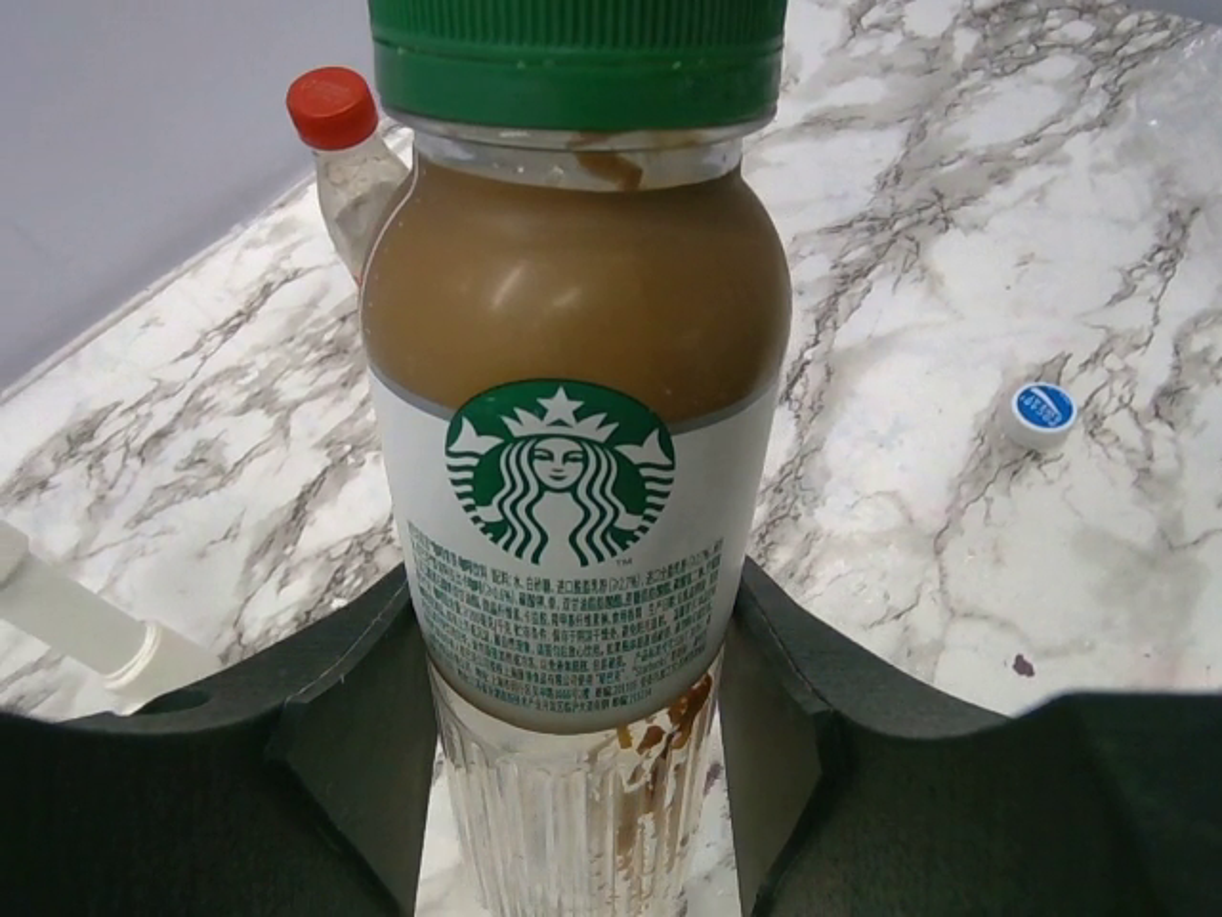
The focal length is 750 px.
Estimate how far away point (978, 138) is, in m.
0.474
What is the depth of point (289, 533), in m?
0.408
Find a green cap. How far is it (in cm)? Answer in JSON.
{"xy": [545, 65], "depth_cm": 6.5}
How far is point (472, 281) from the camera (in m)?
0.074
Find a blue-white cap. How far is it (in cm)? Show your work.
Location: (1041, 411)
Opposite edges: (1015, 440), (1064, 391)
Apparent span = sqrt((1064 - 1015)**2 + (440 - 391)**2) = 69 px
Actual span ~ 3.3 cm
Depth = focal length * actual span / apparent span = 750 * 3.3 / 69 = 35.9 cm
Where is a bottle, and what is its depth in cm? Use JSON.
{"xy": [575, 295], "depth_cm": 7.3}
